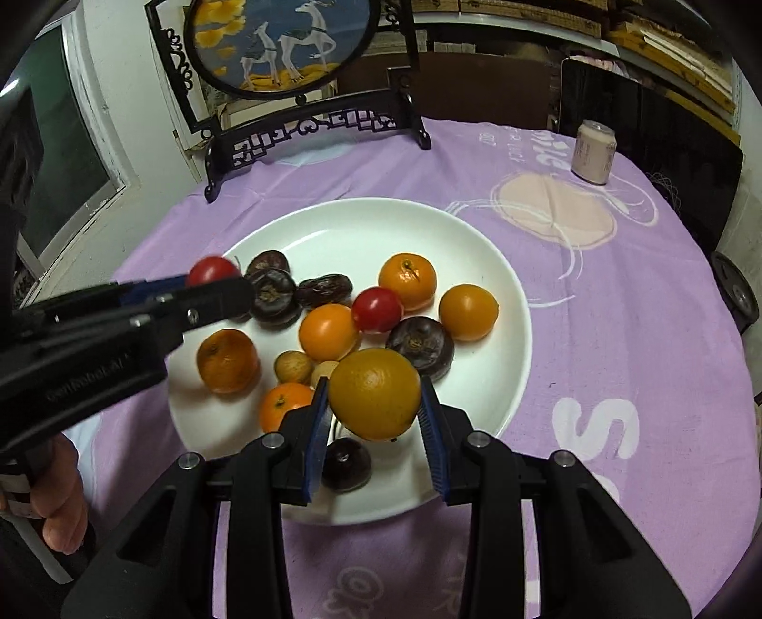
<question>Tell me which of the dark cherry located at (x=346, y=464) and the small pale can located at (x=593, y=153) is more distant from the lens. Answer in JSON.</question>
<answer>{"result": "small pale can"}</answer>
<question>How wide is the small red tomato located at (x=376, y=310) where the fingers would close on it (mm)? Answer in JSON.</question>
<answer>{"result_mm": 30}</answer>
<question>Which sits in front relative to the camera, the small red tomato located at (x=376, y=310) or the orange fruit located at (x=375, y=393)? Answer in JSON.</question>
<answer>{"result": "orange fruit"}</answer>
